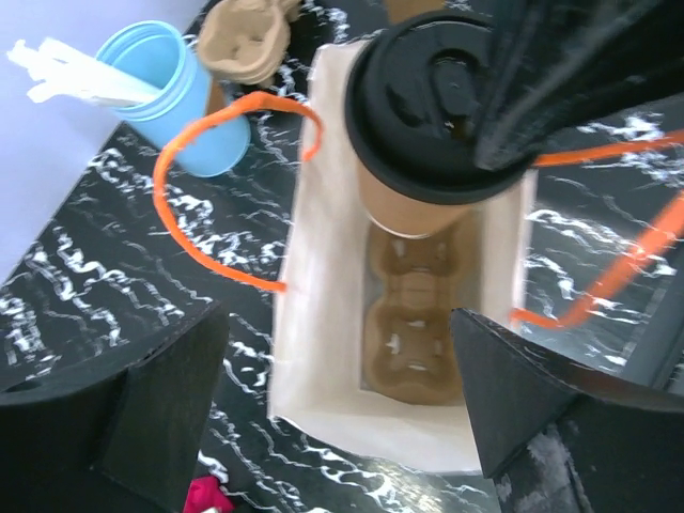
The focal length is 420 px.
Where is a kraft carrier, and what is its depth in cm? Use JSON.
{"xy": [246, 37], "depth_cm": 55.8}
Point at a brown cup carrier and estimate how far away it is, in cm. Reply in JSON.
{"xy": [412, 331], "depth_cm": 45.2}
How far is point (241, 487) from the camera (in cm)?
45.2
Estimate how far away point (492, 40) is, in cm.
11.2
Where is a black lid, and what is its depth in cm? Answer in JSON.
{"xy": [428, 107], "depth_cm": 16.2}
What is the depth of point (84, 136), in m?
0.57
